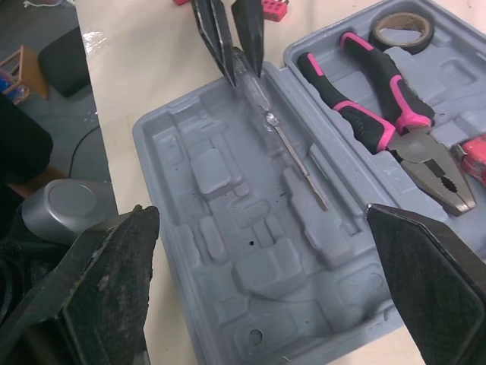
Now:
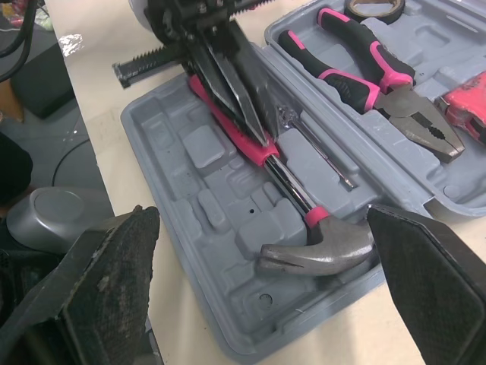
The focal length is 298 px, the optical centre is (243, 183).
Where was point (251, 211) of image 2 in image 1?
[251, 243]
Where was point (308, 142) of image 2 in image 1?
[315, 179]
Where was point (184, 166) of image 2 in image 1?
[191, 187]
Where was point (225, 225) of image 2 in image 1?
[223, 256]
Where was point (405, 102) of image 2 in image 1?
[420, 146]
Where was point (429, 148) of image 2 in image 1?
[439, 200]
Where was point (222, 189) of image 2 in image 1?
[225, 217]
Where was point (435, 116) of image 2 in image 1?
[449, 166]
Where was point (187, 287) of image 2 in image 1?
[181, 312]
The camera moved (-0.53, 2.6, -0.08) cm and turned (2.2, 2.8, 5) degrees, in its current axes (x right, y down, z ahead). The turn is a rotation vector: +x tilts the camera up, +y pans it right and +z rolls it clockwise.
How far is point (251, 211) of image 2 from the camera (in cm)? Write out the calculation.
Same point in image 1: (251, 243)
Lens distortion: small
Corrected for the turn = (251, 243) rotated by (-2.2, -2.8, -5) degrees = (242, 255)
Shift in y = 255 - 211 = 44 px
Pixels from centre = 255 - 183 = 72 px
Depth = (focal length × move down - pixels from centre × move ahead) / shift = (298 × 2.6 - 72 × (-0.08)) / 44 = (774.8 - (-5.76)) / 44 = 780.56 / 44 = 17.7 cm
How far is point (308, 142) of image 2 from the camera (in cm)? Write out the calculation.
Same point in image 1: (315, 179)
Lens distortion: small
Corrected for the turn = (315, 179) rotated by (-2.2, -2.8, -5) degrees = (300, 185)
Shift in y = 185 - 142 = 43 px
Pixels from centre = 185 - 183 = 2 px
Depth = (focal length × move down - pixels from centre × move ahead) / shift = (298 × 2.6 - 2 × (-0.08)) / 43 = (774.8 - (-0.16)) / 43 = 774.96 / 43 = 18.0 cm
